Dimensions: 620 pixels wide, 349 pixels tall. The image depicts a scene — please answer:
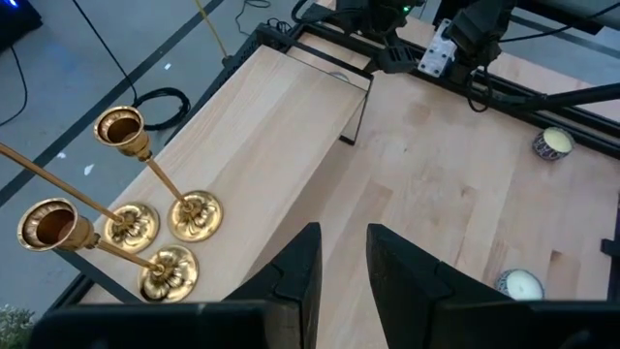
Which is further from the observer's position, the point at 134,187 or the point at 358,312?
the point at 358,312

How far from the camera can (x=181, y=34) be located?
1.931 metres

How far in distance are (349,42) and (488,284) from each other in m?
0.578

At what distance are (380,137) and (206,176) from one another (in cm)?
35.9

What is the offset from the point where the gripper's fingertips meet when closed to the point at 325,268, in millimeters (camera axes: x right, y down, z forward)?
(12, 128, 400)

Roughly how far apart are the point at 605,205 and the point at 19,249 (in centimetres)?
193.9

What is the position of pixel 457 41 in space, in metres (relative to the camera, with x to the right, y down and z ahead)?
(0.288, -0.270, 0.616)

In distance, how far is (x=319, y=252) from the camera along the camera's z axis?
8.5 cm

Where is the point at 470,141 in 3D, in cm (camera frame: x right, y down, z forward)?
(32.0, -7.4, 63.2)

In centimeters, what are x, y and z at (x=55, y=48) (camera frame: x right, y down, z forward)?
(-152.5, -76.4, 184.0)

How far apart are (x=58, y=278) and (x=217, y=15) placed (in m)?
1.704

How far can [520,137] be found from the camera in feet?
2.104

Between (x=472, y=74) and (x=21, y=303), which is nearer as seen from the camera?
(x=472, y=74)

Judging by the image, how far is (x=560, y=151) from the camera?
59.0 cm

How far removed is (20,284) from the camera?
124.6 centimetres

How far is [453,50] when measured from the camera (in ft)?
2.335

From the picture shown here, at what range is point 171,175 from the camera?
0.409 m

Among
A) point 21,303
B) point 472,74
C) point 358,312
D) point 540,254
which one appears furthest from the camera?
point 21,303

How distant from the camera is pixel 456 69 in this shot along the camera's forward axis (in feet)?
2.163

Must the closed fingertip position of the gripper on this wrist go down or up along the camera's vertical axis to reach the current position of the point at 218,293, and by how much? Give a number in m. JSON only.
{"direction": "down", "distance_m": 0.109}

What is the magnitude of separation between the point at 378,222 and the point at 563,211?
1.142 ft

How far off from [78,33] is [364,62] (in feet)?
6.735

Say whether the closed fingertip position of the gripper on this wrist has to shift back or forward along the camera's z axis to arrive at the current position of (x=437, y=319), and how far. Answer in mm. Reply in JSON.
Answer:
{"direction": "back", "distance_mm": 52}

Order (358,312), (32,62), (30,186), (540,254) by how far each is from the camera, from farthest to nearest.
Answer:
(32,62) > (30,186) > (540,254) > (358,312)

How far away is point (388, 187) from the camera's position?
0.579m

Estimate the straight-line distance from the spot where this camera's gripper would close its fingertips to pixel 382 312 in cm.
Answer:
3.0
